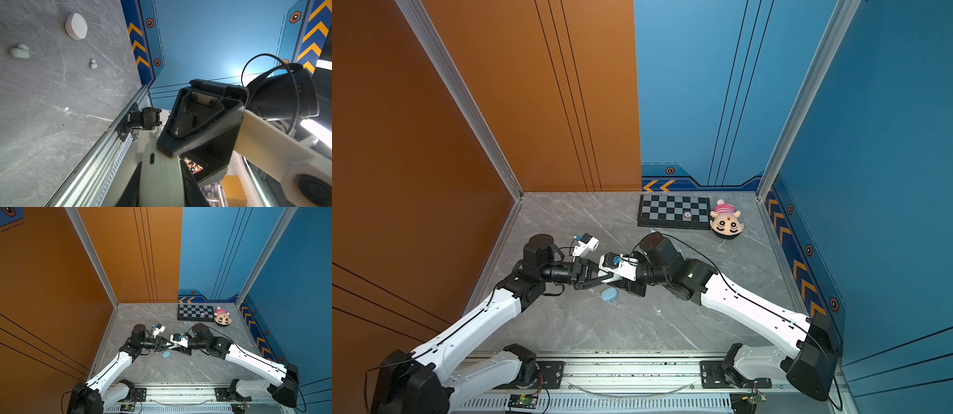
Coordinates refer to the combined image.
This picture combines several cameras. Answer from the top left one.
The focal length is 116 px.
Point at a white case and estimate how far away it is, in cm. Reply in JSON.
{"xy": [76, 25], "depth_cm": 28.1}
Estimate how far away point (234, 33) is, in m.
0.594
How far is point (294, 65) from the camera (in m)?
0.165
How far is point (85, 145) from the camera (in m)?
0.306
